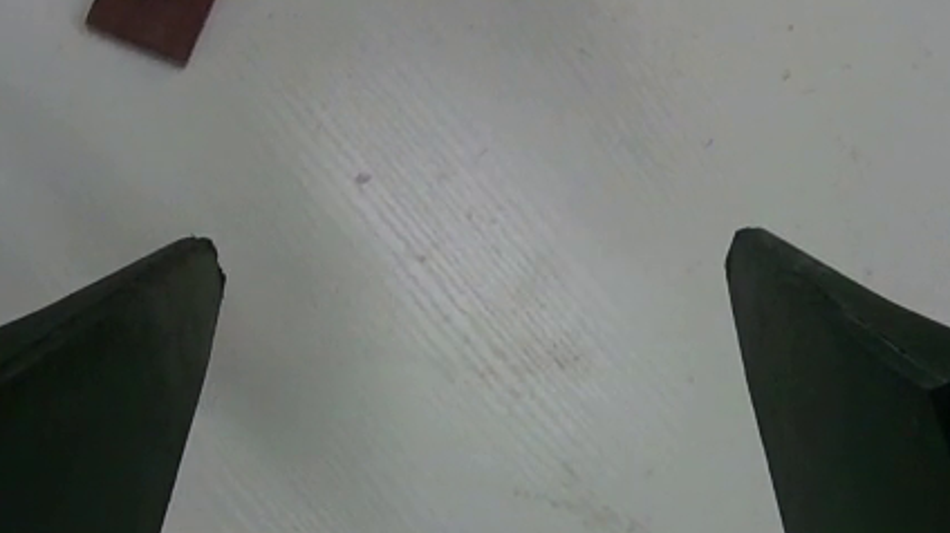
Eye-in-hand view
<question>Considering only the image, should the small dark reddish-brown block located at (153,3) be slid left or right to align with the gripper?</question>
<answer>right</answer>
<question>If the gripper were moved 30 cm forward, would its fingertips pass beyond the small dark reddish-brown block located at (153,3)?</question>
<answer>yes</answer>
